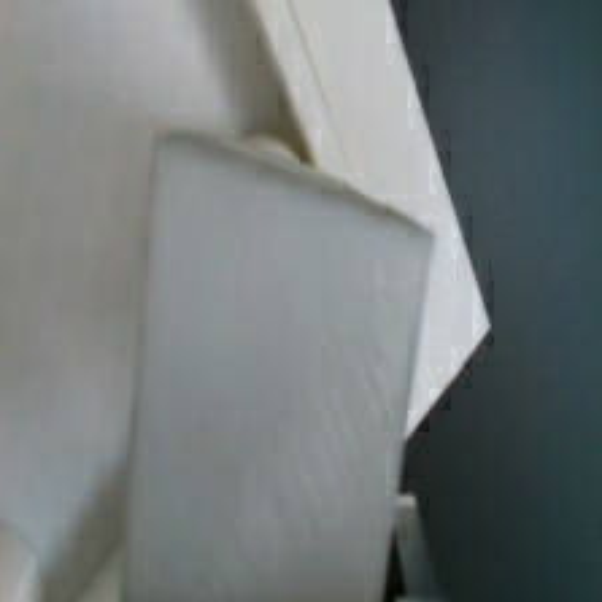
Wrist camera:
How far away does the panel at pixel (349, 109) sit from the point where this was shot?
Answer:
Approximately 0.107 m
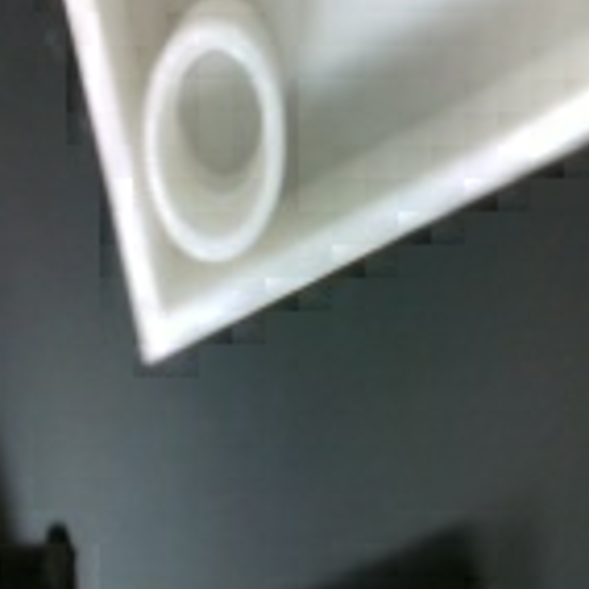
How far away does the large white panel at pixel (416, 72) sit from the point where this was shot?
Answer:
Approximately 0.176 m
